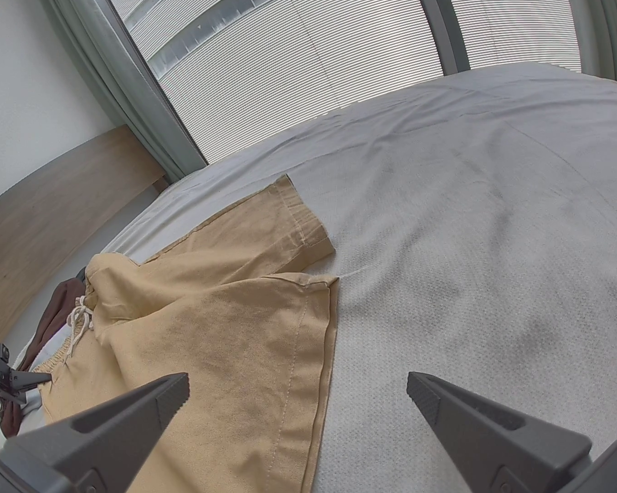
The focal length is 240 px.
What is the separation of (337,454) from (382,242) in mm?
149

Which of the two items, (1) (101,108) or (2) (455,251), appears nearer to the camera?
(2) (455,251)

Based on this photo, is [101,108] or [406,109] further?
[101,108]

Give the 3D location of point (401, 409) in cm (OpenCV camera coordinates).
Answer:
(4.5, 7.7, 9.4)

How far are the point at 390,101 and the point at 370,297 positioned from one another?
713mm

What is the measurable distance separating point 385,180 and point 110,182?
1.28 m

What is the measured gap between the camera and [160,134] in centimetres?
106.7

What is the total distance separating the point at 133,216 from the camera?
1.03 m

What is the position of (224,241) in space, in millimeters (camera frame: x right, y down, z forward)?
(-118, -8, 320)

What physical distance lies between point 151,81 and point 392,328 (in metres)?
1.54

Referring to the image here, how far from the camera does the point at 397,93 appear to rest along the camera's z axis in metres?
0.74

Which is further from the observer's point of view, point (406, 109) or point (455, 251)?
point (406, 109)

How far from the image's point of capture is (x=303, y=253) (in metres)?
0.20

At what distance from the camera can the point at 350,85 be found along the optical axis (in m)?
0.96

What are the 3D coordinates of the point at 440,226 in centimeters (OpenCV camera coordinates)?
(10.4, -1.6, 17.2)

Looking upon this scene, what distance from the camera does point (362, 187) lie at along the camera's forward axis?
0.902 feet

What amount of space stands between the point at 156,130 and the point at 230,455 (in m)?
1.43

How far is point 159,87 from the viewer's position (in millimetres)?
1028

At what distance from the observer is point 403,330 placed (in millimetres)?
125

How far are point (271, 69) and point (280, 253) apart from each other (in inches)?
44.56

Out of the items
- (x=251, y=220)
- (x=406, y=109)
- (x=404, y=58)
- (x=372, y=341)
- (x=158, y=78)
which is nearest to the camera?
(x=372, y=341)

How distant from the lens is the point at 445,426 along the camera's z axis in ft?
0.20

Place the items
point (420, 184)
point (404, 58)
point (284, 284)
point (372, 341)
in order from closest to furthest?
1. point (372, 341)
2. point (284, 284)
3. point (420, 184)
4. point (404, 58)
